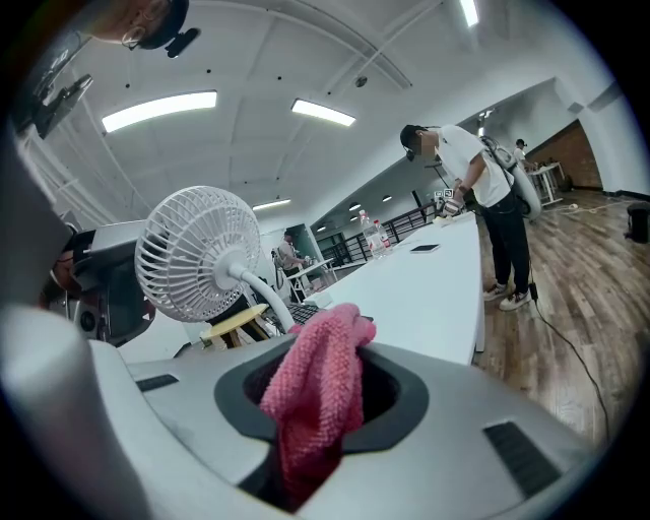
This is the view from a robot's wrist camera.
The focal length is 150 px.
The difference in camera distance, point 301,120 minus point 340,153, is -1.13 m.
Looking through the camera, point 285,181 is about 4.49 m away.
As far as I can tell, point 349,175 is 3.74 m from the camera.
